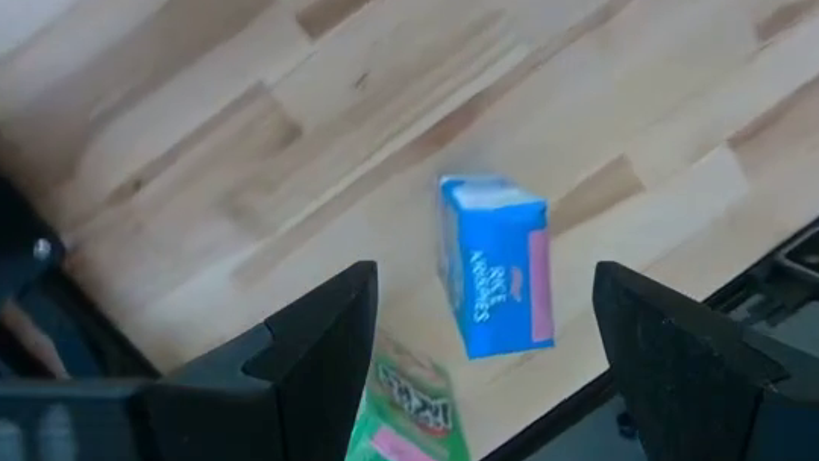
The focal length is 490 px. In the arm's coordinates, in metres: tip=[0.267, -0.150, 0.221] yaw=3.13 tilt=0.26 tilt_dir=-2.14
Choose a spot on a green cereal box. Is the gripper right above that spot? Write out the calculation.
Green cereal box: pixel (405, 437)
Spot straight below the gripper: (416, 185)
Error right in the picture ≈ -0.015 m
Error up in the picture ≈ -0.113 m
Picture right, in the arm's axes = (cos(yaw), sin(yaw)) = (cos(3.13), sin(3.13)) = (-1.000, 0.012)
Picture up, in the arm's axes = (-sin(yaw), cos(yaw)) = (-0.012, -1.000)
Move = error right · picture right + error up · picture up = -0.015 · (-1.000, 0.012) + (-0.113) · (-0.012, -1.000) = (0.016, 0.113) m
Target = tip + move = (0.267, -0.150) + (0.016, 0.113) = (0.283, -0.037) m
Distance to move = √(0.016² + 0.113²) = 0.114 m
Lined up (within 0.02 m)? 0.114 ≥ 0.02, so no
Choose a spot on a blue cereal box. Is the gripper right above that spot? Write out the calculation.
Blue cereal box: pixel (493, 270)
Spot straight below the gripper: (416, 185)
Error right in the picture ≈ 0.025 m
Error up in the picture ≈ -0.028 m
Picture right, in the arm's axes = (cos(yaw), sin(yaw)) = (cos(3.13), sin(3.13)) = (-1.000, 0.012)
Picture up, in the arm's axes = (-sin(yaw), cos(yaw)) = (-0.012, -1.000)
Move = error right · picture right + error up · picture up = 0.025 · (-1.000, 0.012) + (-0.028) · (-0.012, -1.000) = (-0.025, 0.028) m
Target = tip + move = (0.267, -0.150) + (-0.025, 0.028) = (0.242, -0.122) m
Distance to move = √((-0.025)² + 0.028²) = 0.038 m
Lined up (within 0.02 m)? 0.038 ≥ 0.02, so no
